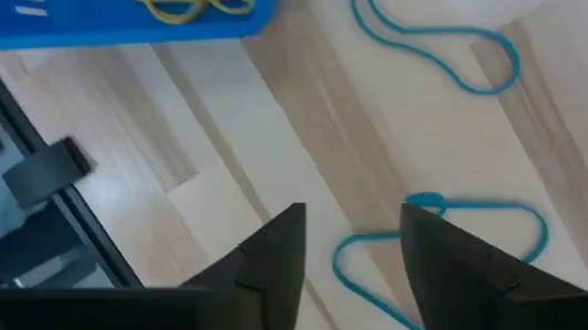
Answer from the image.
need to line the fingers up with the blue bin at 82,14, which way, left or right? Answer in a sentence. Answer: Measured against the claw, the blue bin at 82,14 lies left.
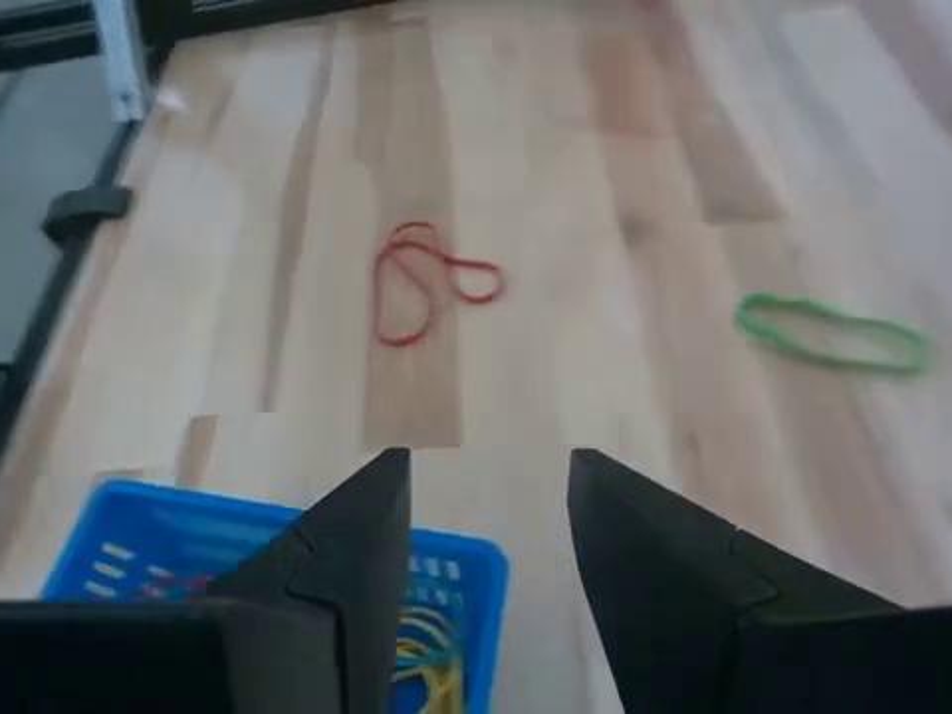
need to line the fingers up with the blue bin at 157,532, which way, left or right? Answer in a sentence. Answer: Measured against the claw, the blue bin at 157,532 lies left.
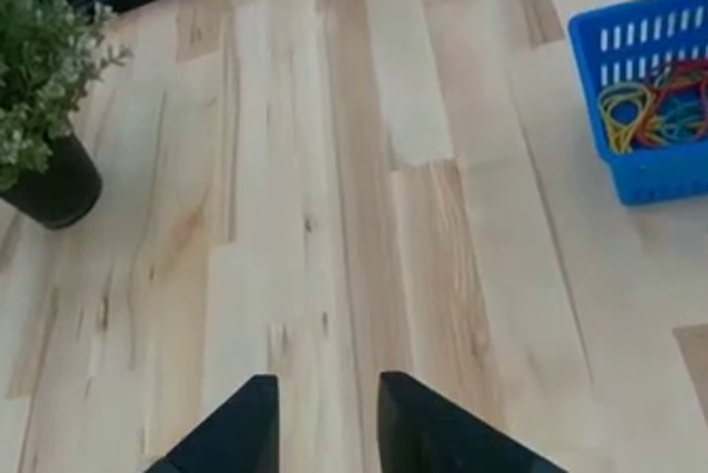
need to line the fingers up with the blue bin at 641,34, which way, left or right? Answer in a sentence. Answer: Measured against the claw, the blue bin at 641,34 lies right.
